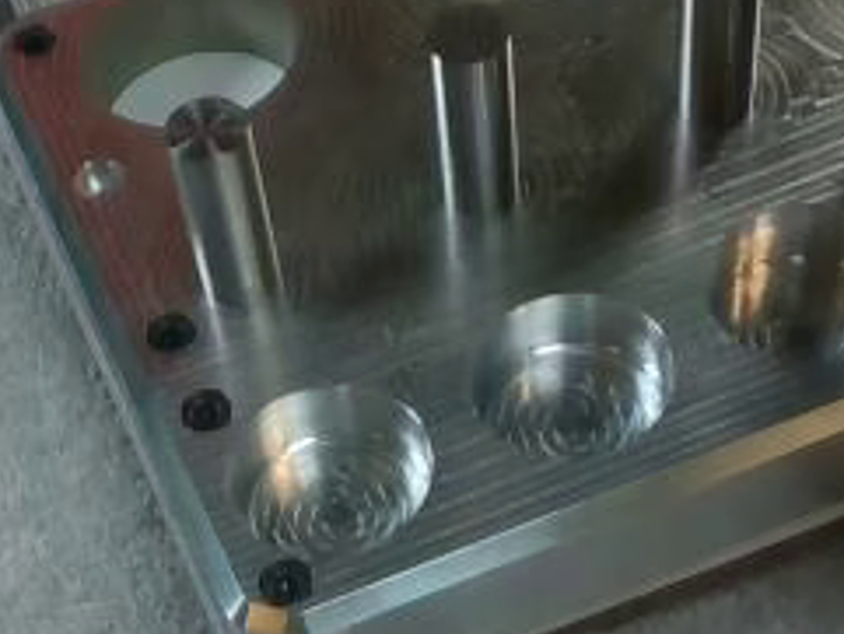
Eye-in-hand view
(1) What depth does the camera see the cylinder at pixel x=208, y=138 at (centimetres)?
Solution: 40.5 cm
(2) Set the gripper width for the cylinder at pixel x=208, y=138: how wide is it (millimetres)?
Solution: 16 mm
